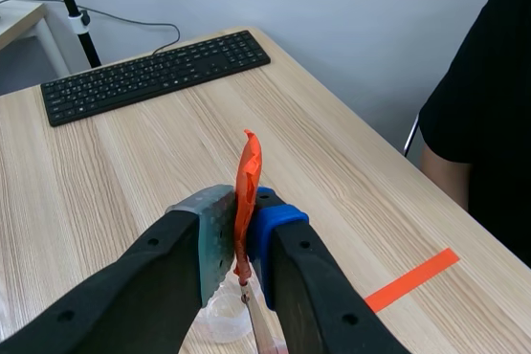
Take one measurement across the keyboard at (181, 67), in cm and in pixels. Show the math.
Real size ~ 41.9 cm
Endpoints: (44, 106), (260, 46)
Size in the image = sqrt((260 - 44)**2 + (106 - 46)**2) = 224 px
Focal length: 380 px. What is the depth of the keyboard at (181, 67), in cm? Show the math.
Depth = focal length * real size / size in the image = 380 * 41.9 / 224 = 71.1 cm
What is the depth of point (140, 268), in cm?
7.6
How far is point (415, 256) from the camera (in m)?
0.474
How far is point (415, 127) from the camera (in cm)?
79.5
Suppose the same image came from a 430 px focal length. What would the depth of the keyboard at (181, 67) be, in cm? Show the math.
Depth = focal length * real size / size in the image = 430 * 41.9 / 224 = 80.4 cm
